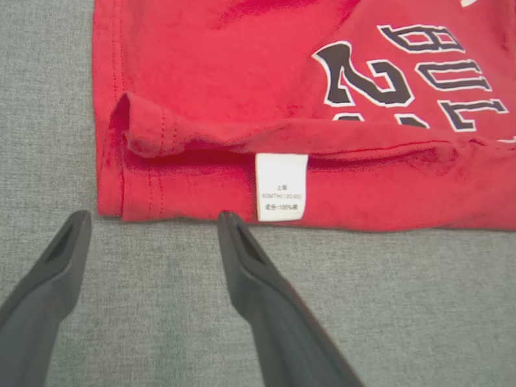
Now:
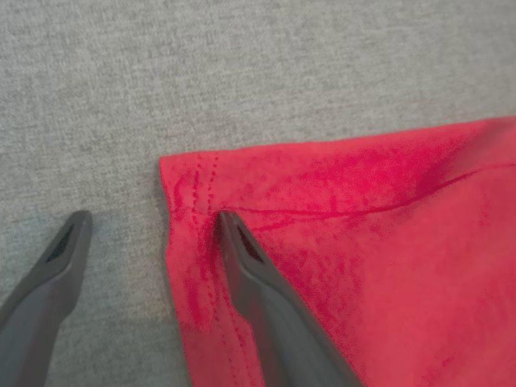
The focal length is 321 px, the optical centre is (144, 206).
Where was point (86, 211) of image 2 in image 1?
moved
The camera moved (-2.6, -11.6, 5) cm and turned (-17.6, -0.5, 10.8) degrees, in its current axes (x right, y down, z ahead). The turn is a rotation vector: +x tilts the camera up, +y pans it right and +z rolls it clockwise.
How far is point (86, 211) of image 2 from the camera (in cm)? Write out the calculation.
In image 1: it moved, so can't triangulate
Depth by eye ≈ 8.7 cm
